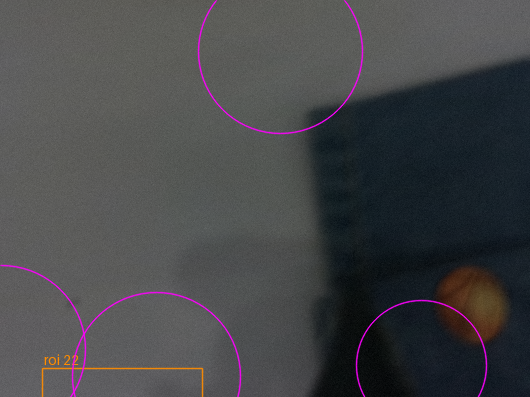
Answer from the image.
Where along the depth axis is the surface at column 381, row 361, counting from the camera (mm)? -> 91
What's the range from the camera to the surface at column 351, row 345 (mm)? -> 97
